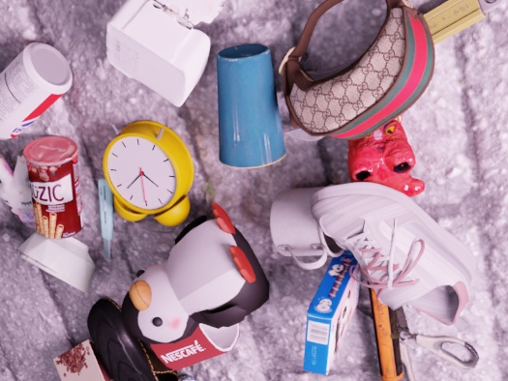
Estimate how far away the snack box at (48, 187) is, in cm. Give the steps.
Edges: (49, 135), (55, 238)
Actual span: about 13.9 cm
Span in pixels = sqrt((55 - 49)^2 + (238 - 135)^2) = 103 px
Focal length: about 890 px
Distance from the camera = focal length * actual span / span in pixels = 890 * 13.9 / 103 = 120.1 cm
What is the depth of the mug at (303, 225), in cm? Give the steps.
Edges: (289, 189), (315, 269)
Actual span: about 9.8 cm
Span in pixels = sqrt((315 - 289)^2 + (269 - 189)^2) = 84 px
Distance from the camera = focal length * actual span / span in pixels = 890 * 9.8 / 84 = 103.8 cm
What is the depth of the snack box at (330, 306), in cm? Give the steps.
Edges: (353, 257), (305, 370)
Actual span: about 14.7 cm
Span in pixels = sqrt((353 - 305)^2 + (370 - 257)^2) = 123 px
Distance from the camera = focal length * actual span / span in pixels = 890 * 14.7 / 123 = 106.4 cm
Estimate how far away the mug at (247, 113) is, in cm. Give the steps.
Edges: (248, 44), (253, 168)
Actual span: about 13.9 cm
Span in pixels = sqrt((253 - 248)^2 + (168 - 44)^2) = 124 px
Distance from the camera = focal length * actual span / span in pixels = 890 * 13.9 / 124 = 99.8 cm
